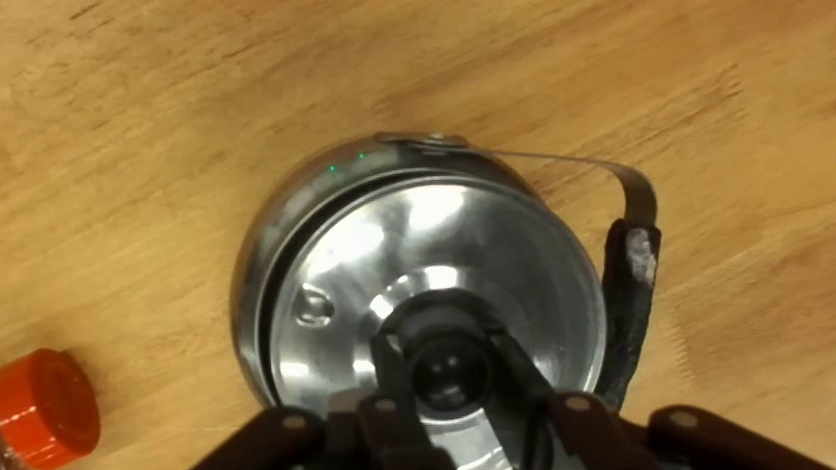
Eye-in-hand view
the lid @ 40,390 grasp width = 3.9 cm
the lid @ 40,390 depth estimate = 22.2 cm
